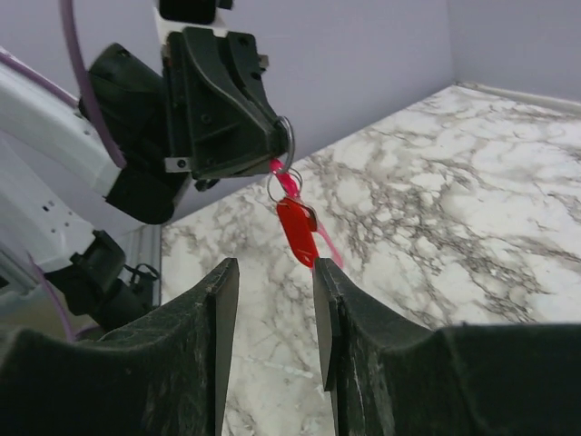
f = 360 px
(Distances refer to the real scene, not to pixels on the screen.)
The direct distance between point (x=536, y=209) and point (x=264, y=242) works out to 37 centimeters.
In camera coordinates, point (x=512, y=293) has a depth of 36 centimeters.
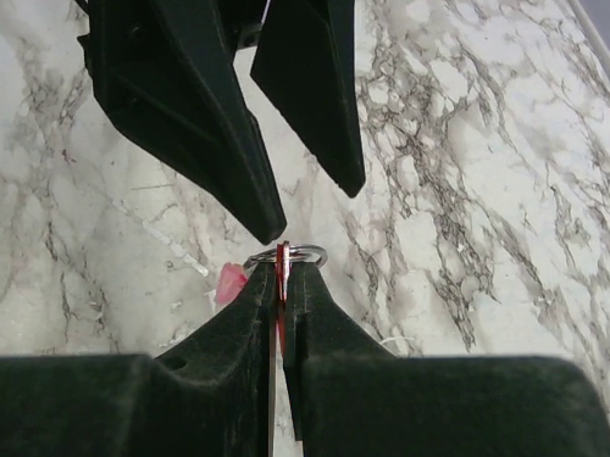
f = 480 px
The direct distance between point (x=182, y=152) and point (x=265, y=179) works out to 4 centimeters.
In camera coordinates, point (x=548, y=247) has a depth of 46 centimeters.
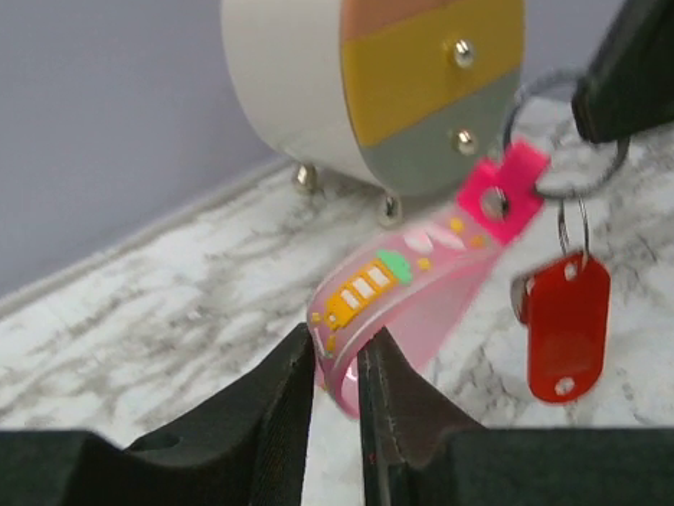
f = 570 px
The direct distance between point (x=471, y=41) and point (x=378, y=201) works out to 17 centimeters.
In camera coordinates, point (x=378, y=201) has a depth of 56 centimeters.
